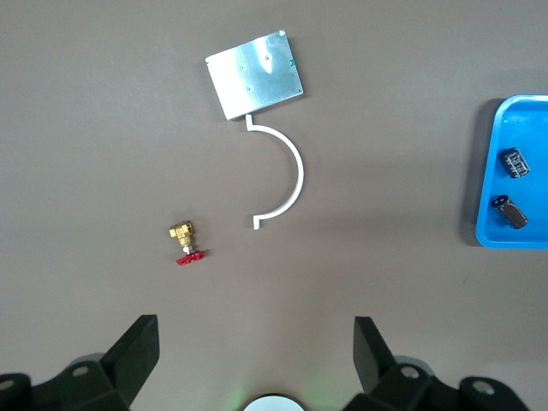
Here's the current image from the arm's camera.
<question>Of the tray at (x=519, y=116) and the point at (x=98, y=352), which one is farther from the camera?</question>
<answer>That would be the point at (x=98, y=352).</answer>
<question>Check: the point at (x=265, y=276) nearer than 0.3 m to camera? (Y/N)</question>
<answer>N</answer>
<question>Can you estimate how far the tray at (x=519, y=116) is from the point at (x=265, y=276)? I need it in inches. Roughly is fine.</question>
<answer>Close to 21 in.</answer>
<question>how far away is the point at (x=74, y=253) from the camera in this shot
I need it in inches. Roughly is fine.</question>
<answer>Close to 25 in.</answer>
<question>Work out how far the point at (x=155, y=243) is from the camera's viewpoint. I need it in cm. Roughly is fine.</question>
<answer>Estimated at 62 cm.</answer>
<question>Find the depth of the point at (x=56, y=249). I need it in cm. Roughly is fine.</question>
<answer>About 63 cm.</answer>
